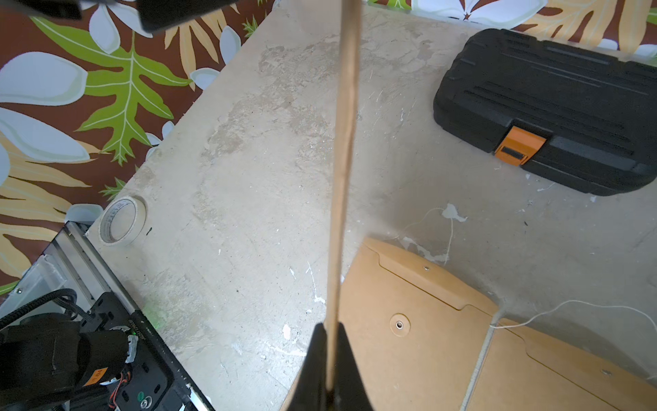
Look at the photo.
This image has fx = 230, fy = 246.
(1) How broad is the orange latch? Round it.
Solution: 4 centimeters
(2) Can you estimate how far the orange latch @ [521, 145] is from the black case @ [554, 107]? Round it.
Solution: 5 centimeters
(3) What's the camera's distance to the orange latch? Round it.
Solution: 29 centimeters
